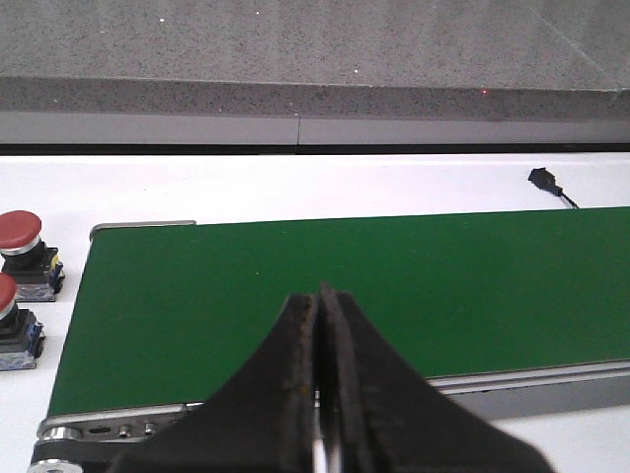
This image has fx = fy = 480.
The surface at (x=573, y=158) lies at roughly 62.1 cm from the camera.
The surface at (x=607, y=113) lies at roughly 59.3 cm from the camera.
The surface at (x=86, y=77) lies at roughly 47.9 cm from the camera.
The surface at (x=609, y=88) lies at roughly 56.6 cm from the camera.
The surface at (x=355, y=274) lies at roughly 36.7 cm from the camera.
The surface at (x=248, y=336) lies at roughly 32.2 cm from the camera.
